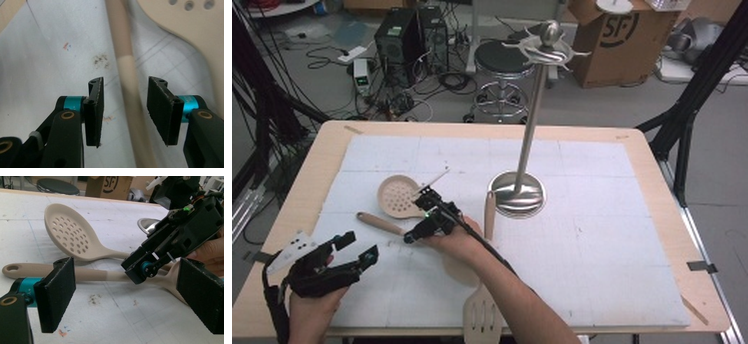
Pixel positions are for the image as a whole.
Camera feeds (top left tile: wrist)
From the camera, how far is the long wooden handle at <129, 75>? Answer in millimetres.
109
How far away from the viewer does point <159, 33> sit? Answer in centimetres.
13.2
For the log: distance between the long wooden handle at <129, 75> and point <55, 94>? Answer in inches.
3.8
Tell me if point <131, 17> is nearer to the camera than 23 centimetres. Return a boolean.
True
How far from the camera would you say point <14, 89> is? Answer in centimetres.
20.0
